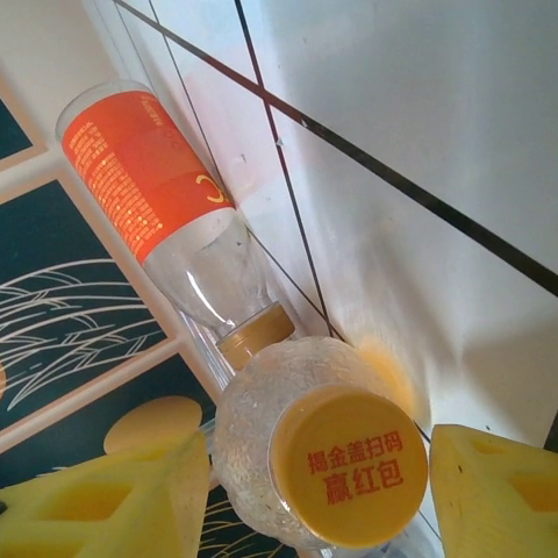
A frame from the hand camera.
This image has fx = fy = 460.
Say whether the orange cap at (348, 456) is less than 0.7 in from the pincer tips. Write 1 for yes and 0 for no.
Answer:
1
